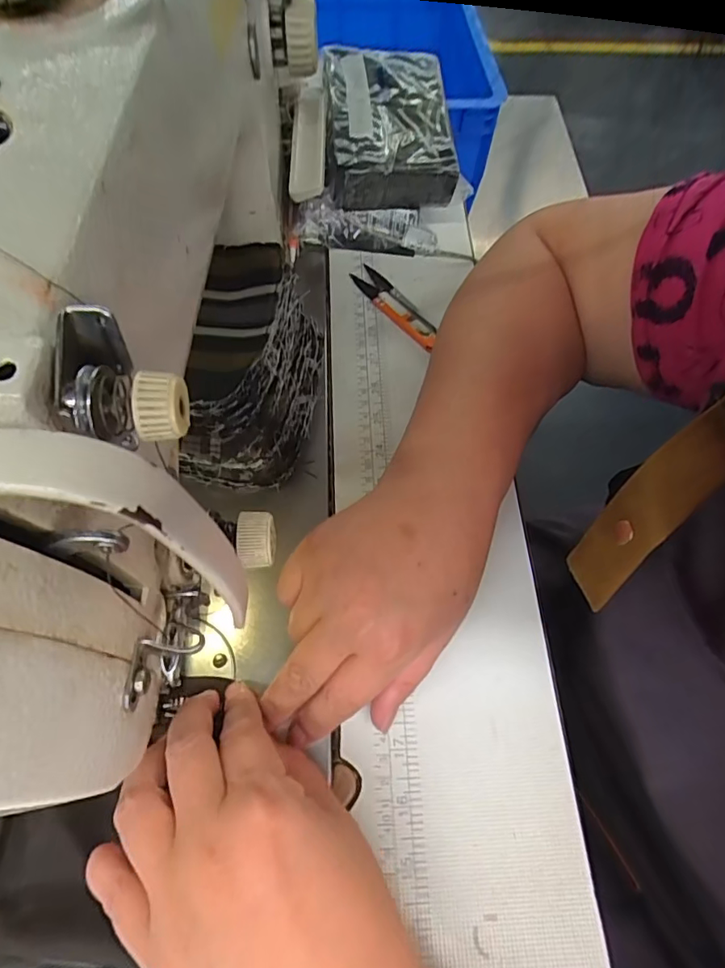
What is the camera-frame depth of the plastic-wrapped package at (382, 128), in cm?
42.0
